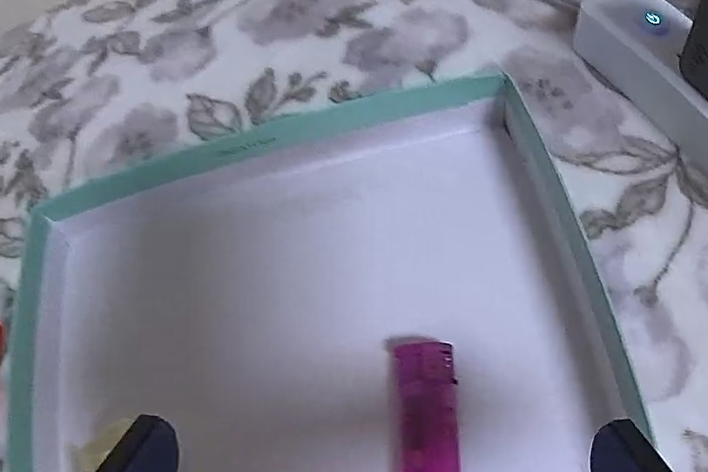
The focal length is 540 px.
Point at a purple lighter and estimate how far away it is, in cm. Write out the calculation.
Pixel: (430, 466)
Opposite edges: (399, 460), (459, 457)
Size in the image = √((459 - 399)² + (460 - 457)²) = 60 px
Actual size ≈ 1.9 cm
Depth = focal length · actual size / size in the image = 540 · 1.9 / 60 = 17.1 cm
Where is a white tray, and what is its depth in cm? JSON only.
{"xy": [227, 293], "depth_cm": 21.6}
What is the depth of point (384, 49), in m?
0.268
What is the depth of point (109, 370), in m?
0.209
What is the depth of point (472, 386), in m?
0.184
